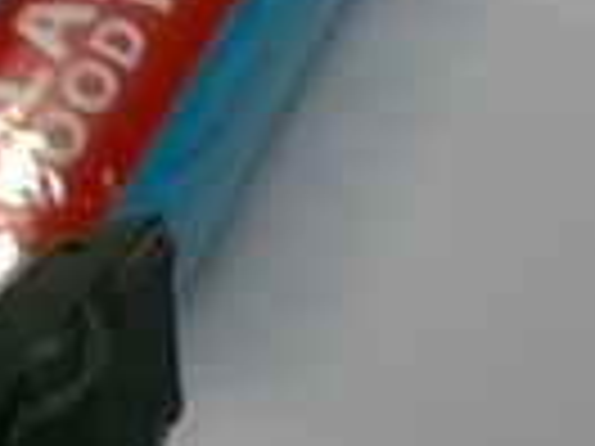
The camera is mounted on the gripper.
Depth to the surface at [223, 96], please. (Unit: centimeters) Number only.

18.7

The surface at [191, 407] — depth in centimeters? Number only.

20.5

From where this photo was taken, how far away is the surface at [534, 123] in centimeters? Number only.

22.1

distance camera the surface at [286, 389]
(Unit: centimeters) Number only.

20.3

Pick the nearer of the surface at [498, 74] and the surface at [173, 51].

surface at [173, 51]

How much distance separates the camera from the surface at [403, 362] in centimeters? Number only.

20.0

